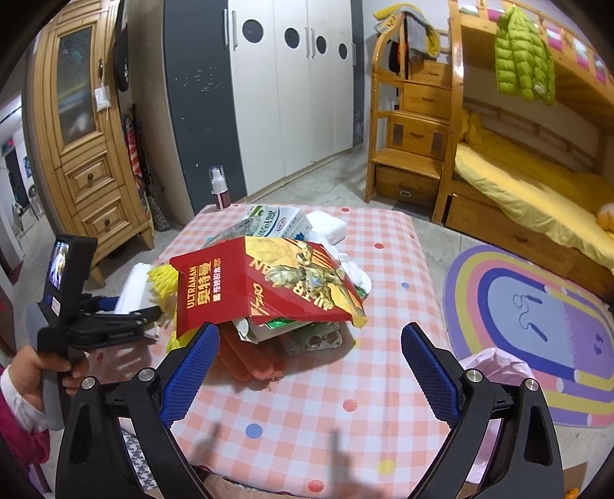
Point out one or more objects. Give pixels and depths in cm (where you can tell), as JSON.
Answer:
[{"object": "blister pack", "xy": [318, 339], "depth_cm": 23.3}, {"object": "red carton", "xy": [261, 284], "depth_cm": 17.7}, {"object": "pink-lined bin", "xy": [495, 368], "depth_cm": 32.9}, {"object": "spray bottle", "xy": [218, 188], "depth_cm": 45.5}, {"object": "striped rug", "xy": [537, 318]}]

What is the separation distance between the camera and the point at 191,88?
0.774 meters

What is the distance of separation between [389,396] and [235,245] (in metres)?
0.196

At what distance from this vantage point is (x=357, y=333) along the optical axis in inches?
9.56

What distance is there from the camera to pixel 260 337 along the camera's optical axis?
0.167 metres

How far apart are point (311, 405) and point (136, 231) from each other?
1241 millimetres

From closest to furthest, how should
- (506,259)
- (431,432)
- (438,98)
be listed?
1. (431,432)
2. (506,259)
3. (438,98)

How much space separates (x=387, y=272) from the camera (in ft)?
1.036

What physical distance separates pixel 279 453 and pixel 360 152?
2622mm

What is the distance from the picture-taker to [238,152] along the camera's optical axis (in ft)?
3.912

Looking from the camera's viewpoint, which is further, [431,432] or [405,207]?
[405,207]

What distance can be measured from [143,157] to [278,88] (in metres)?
0.942

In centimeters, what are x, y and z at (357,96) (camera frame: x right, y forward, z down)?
(49.6, 201.8, -173.0)

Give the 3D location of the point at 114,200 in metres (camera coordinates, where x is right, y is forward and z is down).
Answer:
(-0.939, 0.816, -0.292)

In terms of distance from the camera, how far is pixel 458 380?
63mm

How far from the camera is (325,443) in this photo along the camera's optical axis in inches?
6.06

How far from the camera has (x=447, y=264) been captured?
942 mm

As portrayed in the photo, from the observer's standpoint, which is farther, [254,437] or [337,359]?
[337,359]
